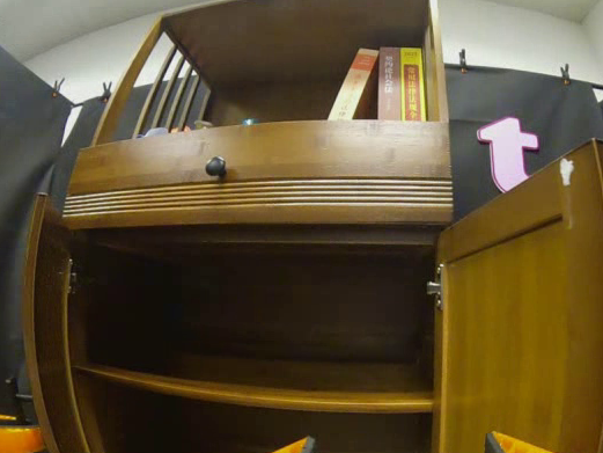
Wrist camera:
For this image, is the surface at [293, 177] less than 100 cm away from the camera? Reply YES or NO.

YES

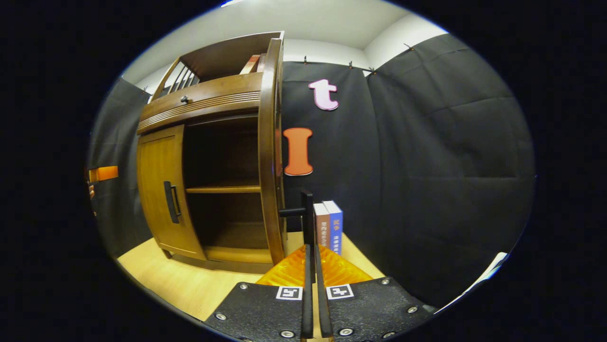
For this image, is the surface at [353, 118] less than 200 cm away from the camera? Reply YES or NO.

YES

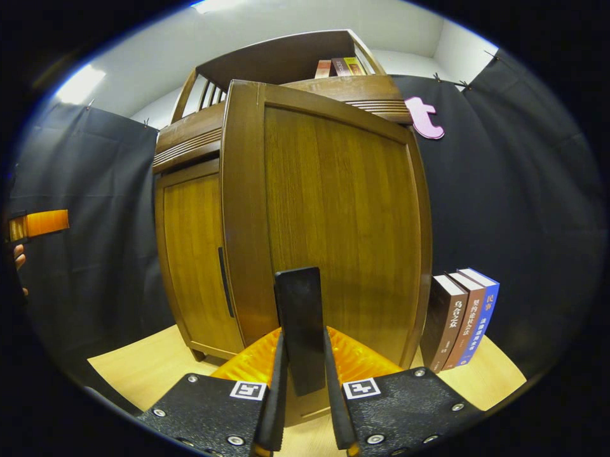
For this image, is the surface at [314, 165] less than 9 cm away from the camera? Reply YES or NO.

NO

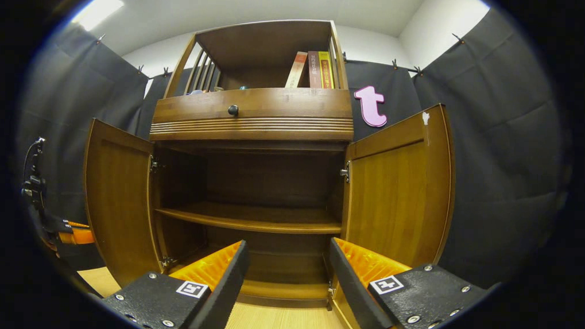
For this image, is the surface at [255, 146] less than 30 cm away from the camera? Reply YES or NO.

NO

